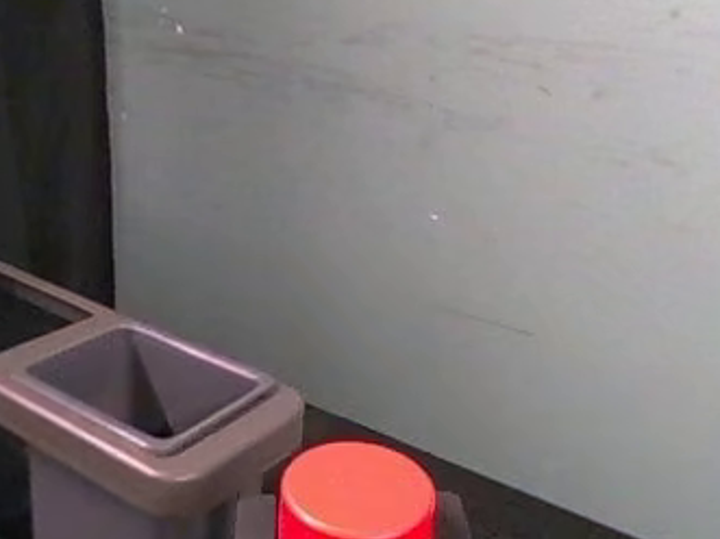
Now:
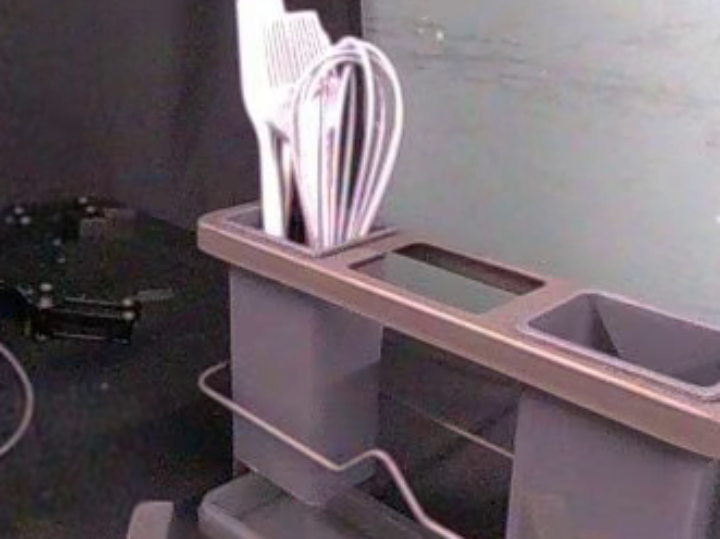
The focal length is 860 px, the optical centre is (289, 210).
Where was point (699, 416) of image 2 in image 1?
[145, 472]
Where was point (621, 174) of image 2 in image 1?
[347, 172]
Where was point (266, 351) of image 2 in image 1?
out of view
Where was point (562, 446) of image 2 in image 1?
[64, 498]
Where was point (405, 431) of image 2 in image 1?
hidden
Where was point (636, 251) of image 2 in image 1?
[363, 247]
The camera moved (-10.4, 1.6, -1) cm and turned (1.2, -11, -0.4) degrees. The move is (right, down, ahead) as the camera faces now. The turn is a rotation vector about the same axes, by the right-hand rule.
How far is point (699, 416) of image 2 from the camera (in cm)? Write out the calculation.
Same point in image 1: (145, 472)
Lens distortion: small
Without the rotation = (145, 472) rotated by (-1.2, 11, 0.4) degrees = (309, 488)
Parallax in x = 309 - 699 = -390 px
Pixels from centre = 309 - 289 = 20 px
Depth = (focal length * move right - pixels from centre * move ahead) / parallax = (860 * (-10.4) - 20 * (-1)) / (-390) = (-8944 - (-20)) / (-390) = -8924 / (-390) = 22.9 cm
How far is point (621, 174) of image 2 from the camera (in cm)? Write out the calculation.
Same point in image 1: (347, 172)
Lens distortion: small
Without the rotation = (347, 172) rotated by (-1.2, 11, 0.4) degrees = (517, 190)
Parallax in x = 517 - 621 = -104 px
Pixels from centre = 517 - 289 = 228 px
Depth = (focal length * move right - pixels from centre * move ahead) / parallax = (860 * (-10.4) - 228 * (-1)) / (-104) = (-8944 - (-228)) / (-104) = -8716 / (-104) = 83.8 cm
